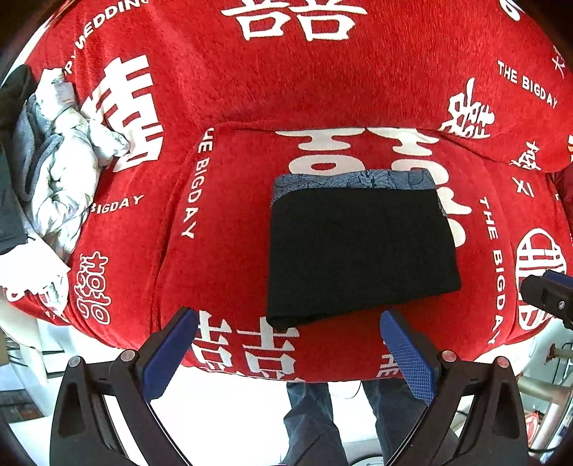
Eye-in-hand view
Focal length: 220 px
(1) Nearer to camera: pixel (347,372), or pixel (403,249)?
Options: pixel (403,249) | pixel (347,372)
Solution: pixel (403,249)
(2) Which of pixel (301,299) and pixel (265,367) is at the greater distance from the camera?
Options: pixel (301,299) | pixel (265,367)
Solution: pixel (265,367)
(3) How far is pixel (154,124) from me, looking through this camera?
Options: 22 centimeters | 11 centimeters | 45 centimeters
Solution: 45 centimeters
